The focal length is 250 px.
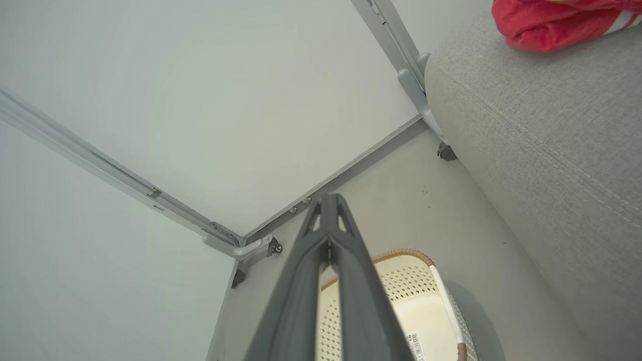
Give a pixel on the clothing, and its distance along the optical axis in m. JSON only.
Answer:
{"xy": [551, 22], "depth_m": 0.211}

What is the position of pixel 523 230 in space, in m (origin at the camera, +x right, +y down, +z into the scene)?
(0.252, 0.062, 0.299)

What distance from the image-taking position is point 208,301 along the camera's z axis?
2.846ft

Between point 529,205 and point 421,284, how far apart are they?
31.1cm

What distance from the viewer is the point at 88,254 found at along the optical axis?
67.7 cm

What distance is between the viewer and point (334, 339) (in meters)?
0.513

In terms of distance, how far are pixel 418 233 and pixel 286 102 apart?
547mm

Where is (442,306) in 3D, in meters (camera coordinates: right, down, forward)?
(0.241, 0.247, 0.479)

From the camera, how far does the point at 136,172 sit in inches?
36.92

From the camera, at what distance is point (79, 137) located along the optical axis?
2.755 feet

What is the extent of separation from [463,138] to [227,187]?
0.855 metres

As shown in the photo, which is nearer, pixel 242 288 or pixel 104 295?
pixel 104 295

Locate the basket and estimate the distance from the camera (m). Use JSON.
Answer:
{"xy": [402, 280], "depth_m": 0.501}

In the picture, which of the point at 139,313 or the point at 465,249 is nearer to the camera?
the point at 465,249

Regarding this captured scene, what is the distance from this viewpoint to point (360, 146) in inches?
34.73

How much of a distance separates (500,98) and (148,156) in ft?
3.409

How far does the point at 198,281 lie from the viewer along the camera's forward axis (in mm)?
881

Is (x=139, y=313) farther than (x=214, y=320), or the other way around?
(x=214, y=320)

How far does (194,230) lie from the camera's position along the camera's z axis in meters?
0.978
